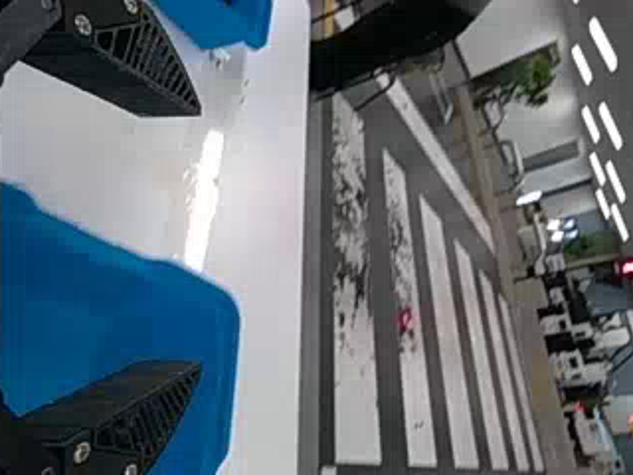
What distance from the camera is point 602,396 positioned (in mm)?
6540

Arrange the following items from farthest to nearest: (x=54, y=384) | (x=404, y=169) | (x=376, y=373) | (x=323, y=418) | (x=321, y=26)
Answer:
(x=404, y=169) > (x=321, y=26) > (x=376, y=373) > (x=323, y=418) > (x=54, y=384)

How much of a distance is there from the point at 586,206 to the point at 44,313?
8.204 m

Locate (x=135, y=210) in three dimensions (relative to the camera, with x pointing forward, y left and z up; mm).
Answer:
(388, 156, 23)

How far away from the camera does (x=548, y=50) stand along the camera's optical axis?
626.9 cm

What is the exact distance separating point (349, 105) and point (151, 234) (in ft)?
9.350

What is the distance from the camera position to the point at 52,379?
29.5 cm

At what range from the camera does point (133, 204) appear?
1.276ft

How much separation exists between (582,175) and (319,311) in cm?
672.4

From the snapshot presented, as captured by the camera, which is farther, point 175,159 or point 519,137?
point 519,137

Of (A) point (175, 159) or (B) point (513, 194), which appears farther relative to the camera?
(B) point (513, 194)

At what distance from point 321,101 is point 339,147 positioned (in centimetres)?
30.2

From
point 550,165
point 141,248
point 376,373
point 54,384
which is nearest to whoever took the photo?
point 54,384

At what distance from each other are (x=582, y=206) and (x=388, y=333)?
6.175 meters

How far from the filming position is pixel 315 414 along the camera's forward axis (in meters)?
1.724

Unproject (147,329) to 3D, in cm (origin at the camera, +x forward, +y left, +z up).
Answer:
(34.5, 13.0, -7.1)

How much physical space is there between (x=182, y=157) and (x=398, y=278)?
254.5cm

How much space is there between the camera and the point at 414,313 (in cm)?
294.2

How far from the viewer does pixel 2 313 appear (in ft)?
0.922

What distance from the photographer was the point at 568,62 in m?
6.229

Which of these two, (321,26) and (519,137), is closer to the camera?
(321,26)

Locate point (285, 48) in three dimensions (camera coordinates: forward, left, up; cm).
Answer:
(72.8, 5.0, 31.9)

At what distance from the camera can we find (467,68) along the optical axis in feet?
22.361
